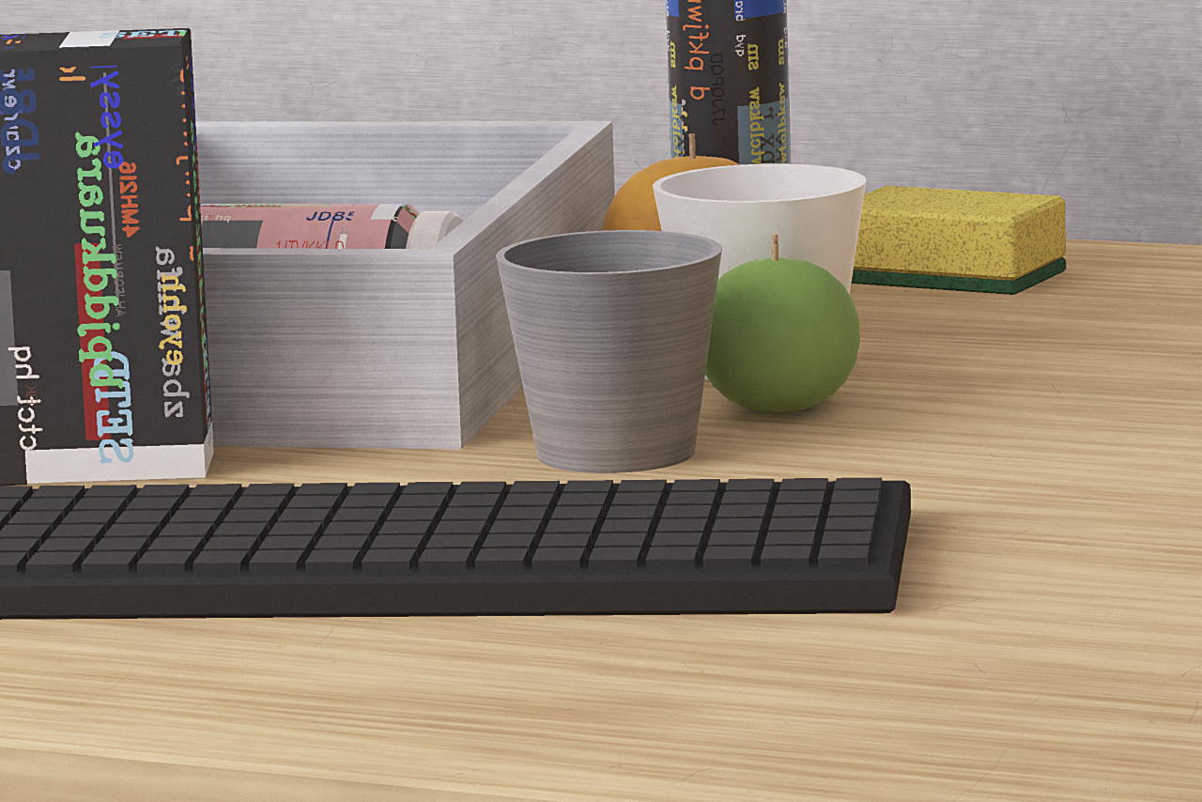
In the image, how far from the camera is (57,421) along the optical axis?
1814 millimetres

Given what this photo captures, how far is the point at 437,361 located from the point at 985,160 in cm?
71.1

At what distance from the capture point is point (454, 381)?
1.846m

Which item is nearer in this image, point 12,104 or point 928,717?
point 928,717

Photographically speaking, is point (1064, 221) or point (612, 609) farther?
point (1064, 221)

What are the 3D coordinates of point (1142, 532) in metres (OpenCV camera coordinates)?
(0.188, 0.045, 1.694)

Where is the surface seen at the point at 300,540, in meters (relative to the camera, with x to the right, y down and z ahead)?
(-0.102, 0.047, 1.655)

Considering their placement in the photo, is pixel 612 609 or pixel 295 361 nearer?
pixel 612 609

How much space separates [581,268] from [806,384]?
0.098 meters

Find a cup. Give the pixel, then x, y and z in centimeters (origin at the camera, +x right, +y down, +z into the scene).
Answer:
(612, 344), at (0.4, -2.1, 178.6)

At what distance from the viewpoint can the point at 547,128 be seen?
2.116 meters

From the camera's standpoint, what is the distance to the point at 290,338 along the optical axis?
6.089ft

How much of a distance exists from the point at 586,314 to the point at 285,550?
0.192m

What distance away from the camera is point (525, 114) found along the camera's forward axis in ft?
8.528

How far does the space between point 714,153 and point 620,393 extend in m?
0.357

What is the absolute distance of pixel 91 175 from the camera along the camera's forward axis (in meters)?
1.794

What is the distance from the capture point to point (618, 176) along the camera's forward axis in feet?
8.482

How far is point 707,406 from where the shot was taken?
1.909m
